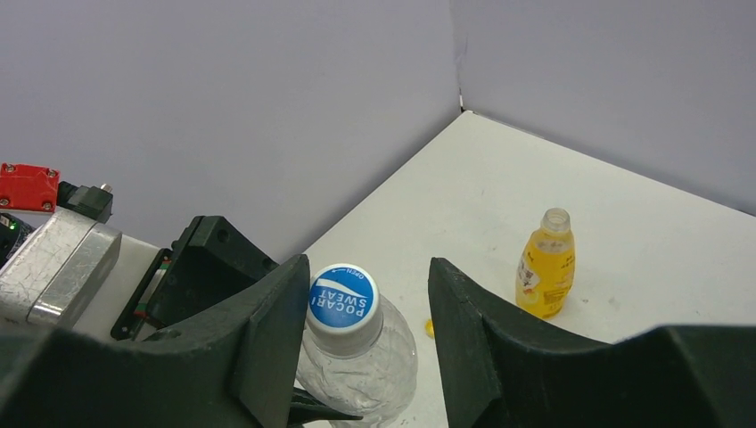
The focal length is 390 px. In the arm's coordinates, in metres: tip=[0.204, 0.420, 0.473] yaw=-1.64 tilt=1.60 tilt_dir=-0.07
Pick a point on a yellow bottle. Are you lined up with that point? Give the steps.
Yellow bottle: pixel (546, 262)
Spot straight below the gripper: (370, 266)
Error right in the image ≈ 0.137 m
Error up in the image ≈ 0.182 m
Image right, in the arm's axes = (cos(yaw), sin(yaw)) = (cos(-1.64), sin(-1.64)) = (-0.069, -0.998)
Image up, in the arm's axes = (-sin(yaw), cos(yaw)) = (0.998, -0.069)
Move = error right × image right + error up × image up = 0.137 × (-0.069, -0.998) + 0.182 × (0.998, -0.069) = (0.172, -0.149) m
Goal = tip + move = (0.204, 0.420) + (0.172, -0.149) = (0.376, 0.271) m
Distance to move = √(0.172² + (-0.149)²) = 0.228 m
Lined up (within 0.02 m)? 0.228 ≥ 0.02, so no
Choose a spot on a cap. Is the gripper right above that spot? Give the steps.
Cap: pixel (345, 316)
Spot straight below the gripper: (370, 266)
Error right in the image ≈ -0.011 m
Error up in the image ≈ -0.020 m
Image right, in the arm's axes = (cos(yaw), sin(yaw)) = (cos(-1.64), sin(-1.64)) = (-0.069, -0.998)
Image up, in the arm's axes = (-sin(yaw), cos(yaw)) = (0.998, -0.069)
Move = error right × image right + error up × image up = -0.011 × (-0.069, -0.998) + (-0.020) × (0.998, -0.069) = (-0.019, 0.012) m
Goal = tip + move = (0.204, 0.420) + (-0.019, 0.012) = (0.185, 0.432) m
Distance to move = √((-0.019)² + 0.012²) = 0.022 m
Lined up (within 0.02 m)? 0.022 ≥ 0.02, so no
